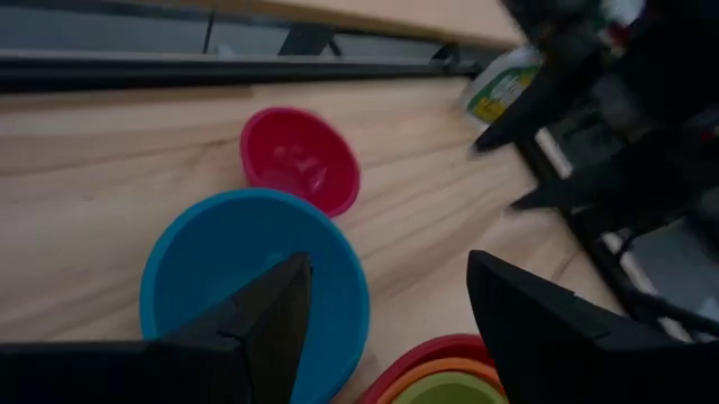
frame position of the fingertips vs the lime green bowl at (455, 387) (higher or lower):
higher
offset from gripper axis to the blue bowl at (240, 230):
left by 10.3 cm and down by 5.7 cm
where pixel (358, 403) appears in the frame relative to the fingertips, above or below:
below
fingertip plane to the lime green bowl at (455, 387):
10.1 cm
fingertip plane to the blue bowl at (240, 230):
15.6 cm
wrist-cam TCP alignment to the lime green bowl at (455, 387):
right by 5.6 cm and down by 15.4 cm
